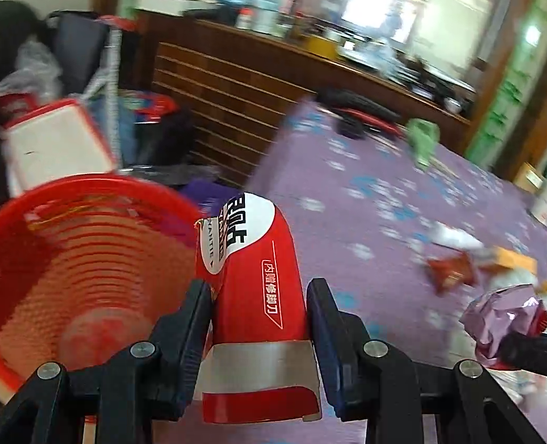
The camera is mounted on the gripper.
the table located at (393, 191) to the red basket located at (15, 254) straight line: 50.4 cm.
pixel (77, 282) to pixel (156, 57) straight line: 100.1 cm.
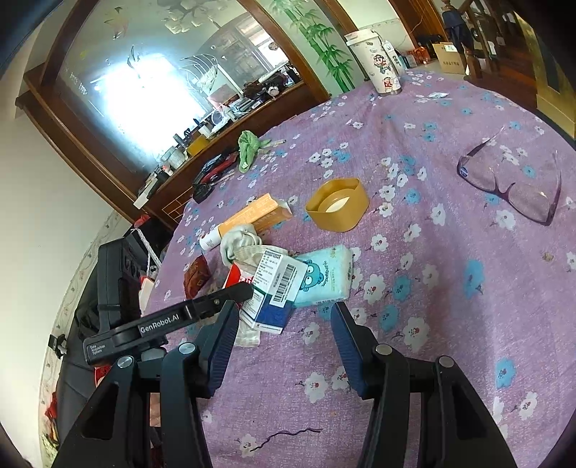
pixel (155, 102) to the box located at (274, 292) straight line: 145.8 cm.
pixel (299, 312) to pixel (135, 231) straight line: 127.9 cm.
